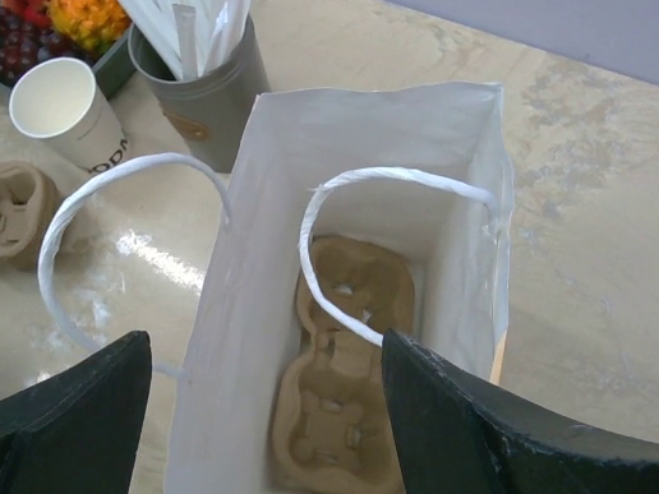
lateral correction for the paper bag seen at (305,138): right by 0.021 m
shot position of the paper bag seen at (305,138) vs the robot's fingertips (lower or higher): higher
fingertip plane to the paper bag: 0.152 m
